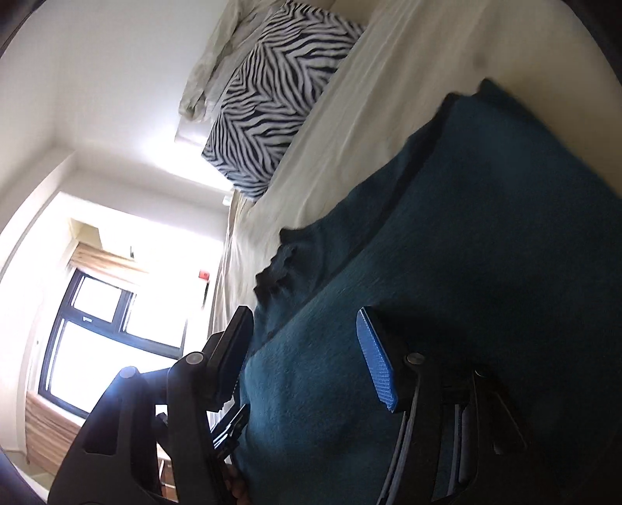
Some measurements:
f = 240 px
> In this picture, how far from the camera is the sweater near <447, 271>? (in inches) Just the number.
4.0
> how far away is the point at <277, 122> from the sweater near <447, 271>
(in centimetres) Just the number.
60.0
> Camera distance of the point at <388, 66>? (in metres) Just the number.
0.181
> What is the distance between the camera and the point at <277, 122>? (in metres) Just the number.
0.571
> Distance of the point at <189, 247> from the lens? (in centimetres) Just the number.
209.9
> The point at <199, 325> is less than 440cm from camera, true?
Yes
